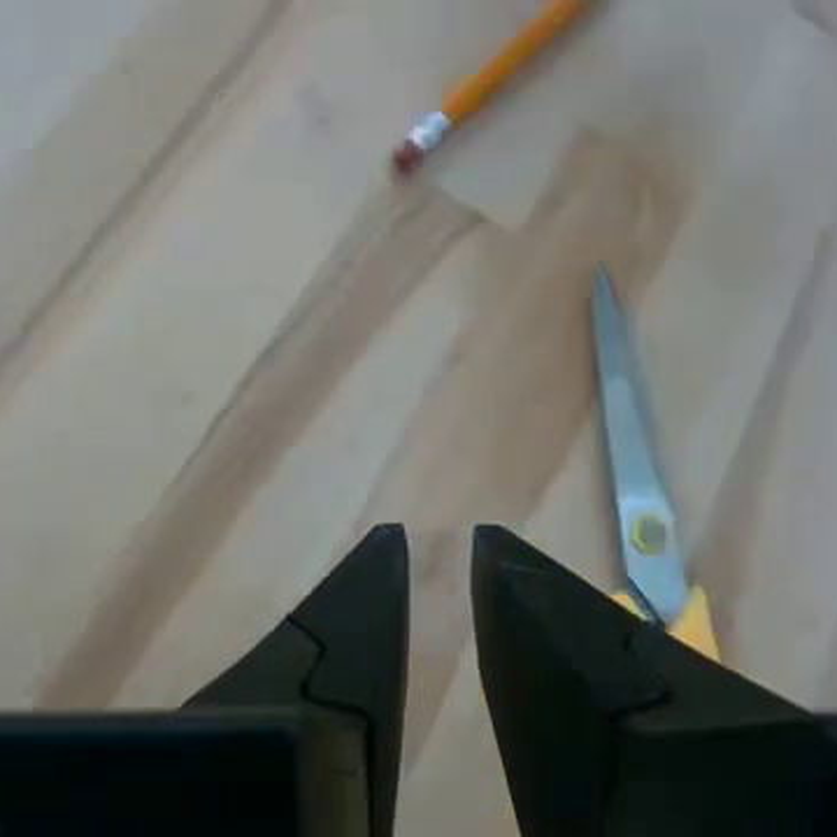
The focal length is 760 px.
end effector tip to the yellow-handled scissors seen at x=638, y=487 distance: 126 mm
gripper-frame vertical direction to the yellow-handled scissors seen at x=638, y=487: down
